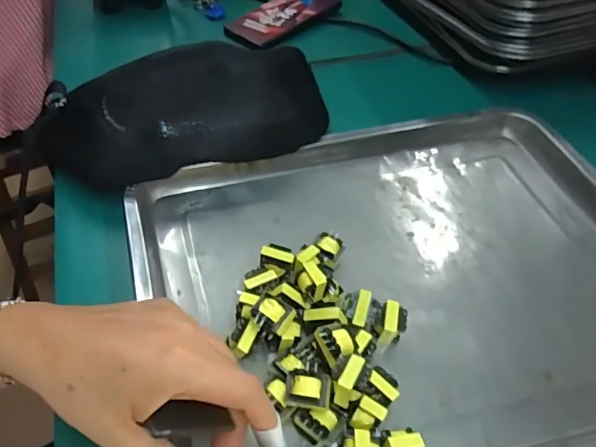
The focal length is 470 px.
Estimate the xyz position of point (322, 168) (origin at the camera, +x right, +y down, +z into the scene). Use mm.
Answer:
(19, -50, 440)

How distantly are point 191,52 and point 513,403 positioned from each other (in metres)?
0.361

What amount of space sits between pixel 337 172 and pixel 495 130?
163mm

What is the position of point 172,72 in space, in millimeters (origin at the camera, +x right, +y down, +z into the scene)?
(-114, -136, 409)

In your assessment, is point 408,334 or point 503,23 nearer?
point 408,334

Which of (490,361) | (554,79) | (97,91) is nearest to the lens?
(490,361)

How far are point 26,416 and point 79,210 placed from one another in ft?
1.048

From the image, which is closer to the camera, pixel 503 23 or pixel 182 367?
pixel 182 367

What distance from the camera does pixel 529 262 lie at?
40.8 centimetres

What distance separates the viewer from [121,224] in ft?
1.293

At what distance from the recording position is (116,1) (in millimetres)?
634

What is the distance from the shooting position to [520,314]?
374mm

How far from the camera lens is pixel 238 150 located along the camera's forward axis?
0.402m

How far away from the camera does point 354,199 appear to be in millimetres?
423

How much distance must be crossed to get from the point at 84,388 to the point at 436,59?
0.553m

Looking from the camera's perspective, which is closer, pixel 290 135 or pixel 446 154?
pixel 290 135

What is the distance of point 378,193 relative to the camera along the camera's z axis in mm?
436

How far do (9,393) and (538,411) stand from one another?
1.798 ft

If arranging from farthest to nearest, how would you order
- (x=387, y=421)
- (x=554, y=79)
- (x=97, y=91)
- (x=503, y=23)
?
(x=554, y=79), (x=503, y=23), (x=97, y=91), (x=387, y=421)

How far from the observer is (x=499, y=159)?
48.0 centimetres

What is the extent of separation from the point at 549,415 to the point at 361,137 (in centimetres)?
25.4

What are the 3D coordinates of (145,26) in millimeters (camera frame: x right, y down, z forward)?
(-228, -294, 666)

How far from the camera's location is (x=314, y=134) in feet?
1.436
